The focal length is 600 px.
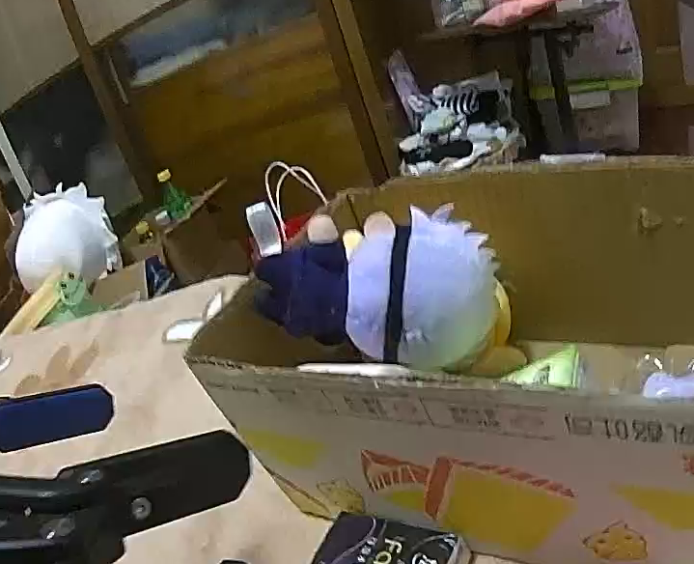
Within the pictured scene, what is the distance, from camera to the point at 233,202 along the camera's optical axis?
1.501 metres

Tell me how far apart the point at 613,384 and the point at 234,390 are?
0.600ft

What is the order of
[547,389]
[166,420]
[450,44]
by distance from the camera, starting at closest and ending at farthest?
[547,389] → [166,420] → [450,44]

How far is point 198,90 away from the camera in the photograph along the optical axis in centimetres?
153.0

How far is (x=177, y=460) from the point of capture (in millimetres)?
149

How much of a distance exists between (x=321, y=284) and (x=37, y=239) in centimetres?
104.0

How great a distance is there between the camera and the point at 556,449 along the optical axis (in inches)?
6.25

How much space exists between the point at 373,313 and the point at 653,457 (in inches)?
5.25

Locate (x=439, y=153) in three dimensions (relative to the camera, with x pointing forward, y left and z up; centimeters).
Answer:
(129.2, -19.3, 28.7)

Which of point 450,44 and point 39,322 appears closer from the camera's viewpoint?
point 39,322

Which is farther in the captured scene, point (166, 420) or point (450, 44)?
point (450, 44)

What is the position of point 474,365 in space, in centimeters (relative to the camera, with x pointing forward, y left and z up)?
(27.4, -6.0, -3.9)

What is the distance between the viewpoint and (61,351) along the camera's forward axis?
63.3 centimetres

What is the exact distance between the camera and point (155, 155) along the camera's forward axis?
5.422 ft

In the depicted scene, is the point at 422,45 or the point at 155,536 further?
the point at 422,45

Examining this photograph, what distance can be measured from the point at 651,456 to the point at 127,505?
5.48 inches

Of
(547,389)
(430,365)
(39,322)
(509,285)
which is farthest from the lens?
(39,322)

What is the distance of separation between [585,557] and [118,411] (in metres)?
0.398

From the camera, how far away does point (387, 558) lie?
0.226 m

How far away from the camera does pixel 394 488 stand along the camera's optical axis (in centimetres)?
22.5

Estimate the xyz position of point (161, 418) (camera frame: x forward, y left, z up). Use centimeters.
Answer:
(43.3, 14.5, -9.6)

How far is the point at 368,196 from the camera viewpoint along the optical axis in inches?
12.86
